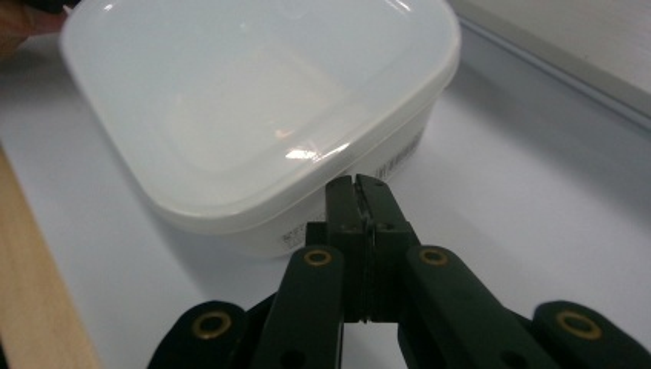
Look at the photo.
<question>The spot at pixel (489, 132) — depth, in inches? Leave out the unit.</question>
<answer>6</answer>
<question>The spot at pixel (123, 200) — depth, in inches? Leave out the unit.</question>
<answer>7</answer>
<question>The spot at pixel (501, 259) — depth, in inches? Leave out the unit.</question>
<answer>5</answer>
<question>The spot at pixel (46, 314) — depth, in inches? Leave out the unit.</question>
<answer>6</answer>
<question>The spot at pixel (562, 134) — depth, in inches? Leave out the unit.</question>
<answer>6</answer>
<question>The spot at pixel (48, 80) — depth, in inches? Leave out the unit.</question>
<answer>8</answer>
